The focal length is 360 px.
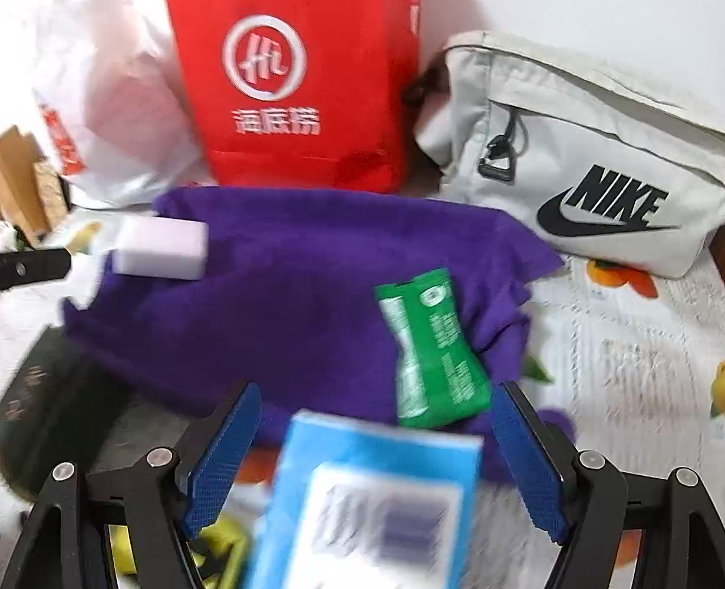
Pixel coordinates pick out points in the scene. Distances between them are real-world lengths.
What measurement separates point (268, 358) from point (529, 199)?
241 millimetres

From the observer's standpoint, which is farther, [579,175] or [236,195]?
[236,195]

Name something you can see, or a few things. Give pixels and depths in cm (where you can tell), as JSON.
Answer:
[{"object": "white Nike pouch", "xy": [597, 147], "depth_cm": 22.6}, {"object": "green sachet", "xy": [433, 353], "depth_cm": 22.9}, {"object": "purple towel", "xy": [280, 300], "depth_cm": 28.1}, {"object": "dark green booklet", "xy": [44, 401]}, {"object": "white plastic Miniso bag", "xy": [96, 105], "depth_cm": 26.7}, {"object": "light blue packet", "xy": [368, 536], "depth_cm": 12.4}]

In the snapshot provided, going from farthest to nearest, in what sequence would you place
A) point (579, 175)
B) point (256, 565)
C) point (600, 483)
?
point (579, 175) → point (256, 565) → point (600, 483)

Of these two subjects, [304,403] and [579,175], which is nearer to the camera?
[304,403]

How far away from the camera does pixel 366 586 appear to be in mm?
110

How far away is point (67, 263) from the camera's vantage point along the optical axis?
0.507 feet

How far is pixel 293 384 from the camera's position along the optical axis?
0.232 metres

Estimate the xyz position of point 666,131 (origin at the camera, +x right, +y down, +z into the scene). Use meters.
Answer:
(0.257, -0.139, 0.203)

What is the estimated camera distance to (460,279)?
274 mm

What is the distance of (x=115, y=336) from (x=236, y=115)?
0.784 ft

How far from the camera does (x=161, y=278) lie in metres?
0.303

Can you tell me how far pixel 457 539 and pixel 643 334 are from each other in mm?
243

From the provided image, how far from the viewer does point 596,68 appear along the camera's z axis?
211 millimetres

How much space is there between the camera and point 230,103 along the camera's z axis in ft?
1.022

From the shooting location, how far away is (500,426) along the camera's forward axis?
3.92 inches

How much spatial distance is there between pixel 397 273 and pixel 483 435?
0.152m

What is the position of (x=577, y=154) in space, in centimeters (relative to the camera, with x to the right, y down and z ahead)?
(16.9, -11.0, 23.5)
